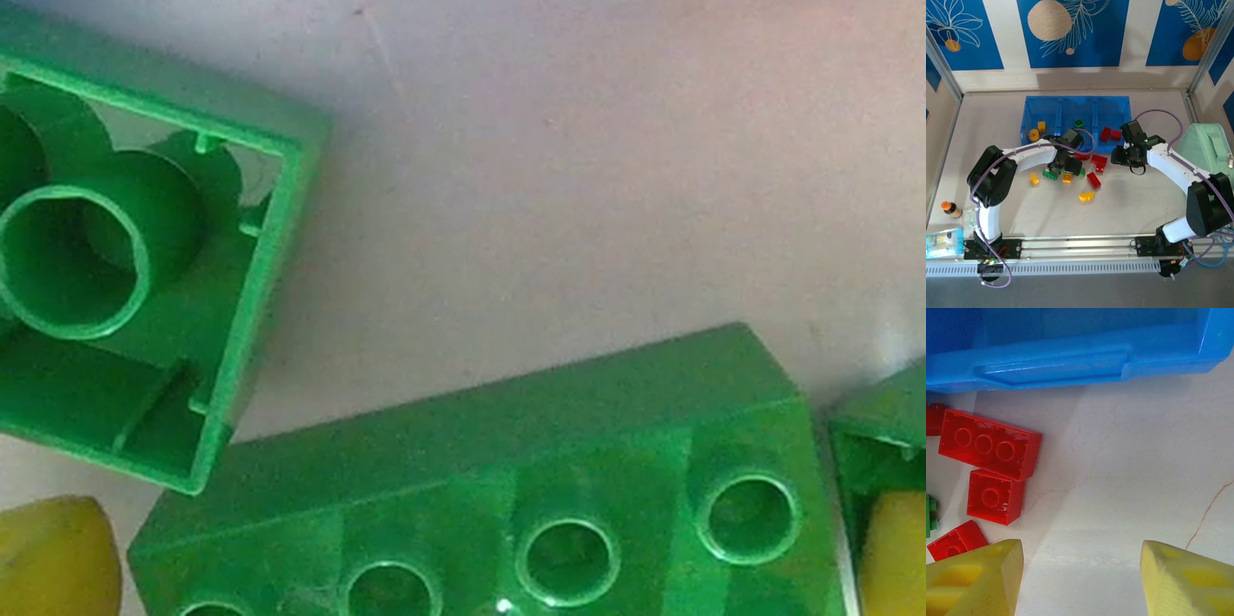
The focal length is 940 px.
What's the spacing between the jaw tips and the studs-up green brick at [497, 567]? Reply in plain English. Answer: The Euclidean distance from the gripper fingertips to the studs-up green brick at [497, 567] is 10 mm.
